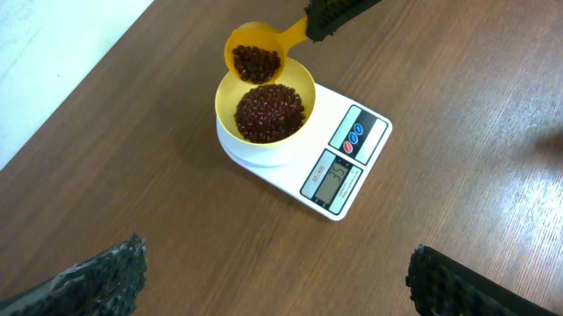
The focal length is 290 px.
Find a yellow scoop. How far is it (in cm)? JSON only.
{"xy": [257, 34], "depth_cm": 28.2}
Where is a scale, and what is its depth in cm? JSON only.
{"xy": [318, 168], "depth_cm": 36.1}
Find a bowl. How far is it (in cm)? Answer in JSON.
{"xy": [296, 78], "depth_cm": 35.8}
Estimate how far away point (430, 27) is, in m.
0.434
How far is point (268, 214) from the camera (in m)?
0.372
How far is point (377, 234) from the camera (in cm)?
34.9
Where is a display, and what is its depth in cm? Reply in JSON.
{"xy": [335, 176], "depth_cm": 35.9}
